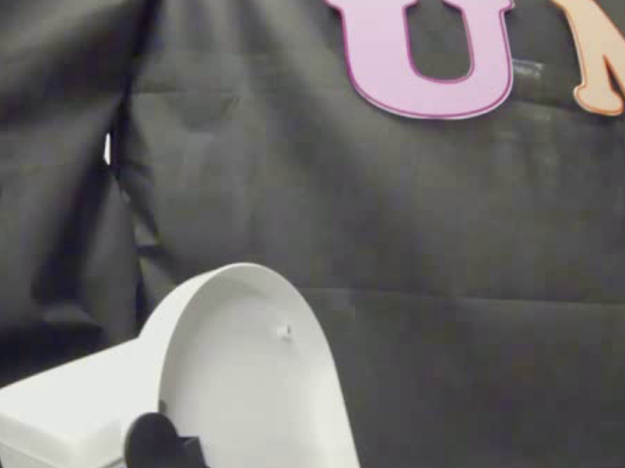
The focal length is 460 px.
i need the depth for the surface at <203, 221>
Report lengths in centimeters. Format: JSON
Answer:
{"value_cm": 72.8}
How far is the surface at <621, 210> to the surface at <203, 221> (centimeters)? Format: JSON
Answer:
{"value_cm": 71.0}
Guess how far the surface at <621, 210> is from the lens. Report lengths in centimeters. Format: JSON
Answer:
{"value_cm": 66.6}
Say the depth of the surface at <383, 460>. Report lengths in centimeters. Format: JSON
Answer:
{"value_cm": 69.7}
